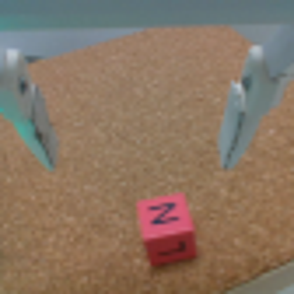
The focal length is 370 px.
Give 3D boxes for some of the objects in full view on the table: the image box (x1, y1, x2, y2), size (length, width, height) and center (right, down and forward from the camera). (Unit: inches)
red letter cube: [136, 192, 196, 266], [1.6, 1.3, 1.4], [0.7, 2.4, 10.6] in

